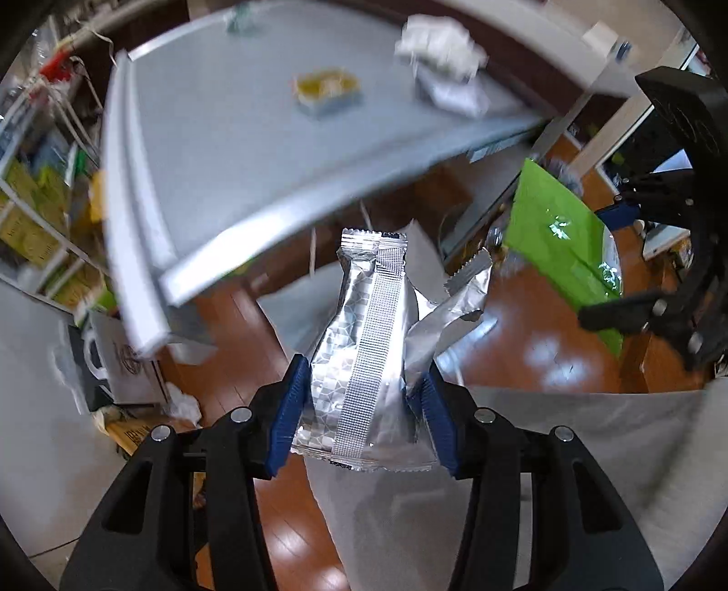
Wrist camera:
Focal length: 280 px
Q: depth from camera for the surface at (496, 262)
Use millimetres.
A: 782
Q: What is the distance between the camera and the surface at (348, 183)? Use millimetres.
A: 141
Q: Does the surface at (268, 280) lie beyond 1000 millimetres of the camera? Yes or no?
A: No.
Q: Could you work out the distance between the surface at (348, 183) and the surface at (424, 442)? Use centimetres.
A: 13
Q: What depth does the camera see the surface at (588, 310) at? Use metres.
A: 0.12
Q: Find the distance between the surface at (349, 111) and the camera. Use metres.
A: 0.17
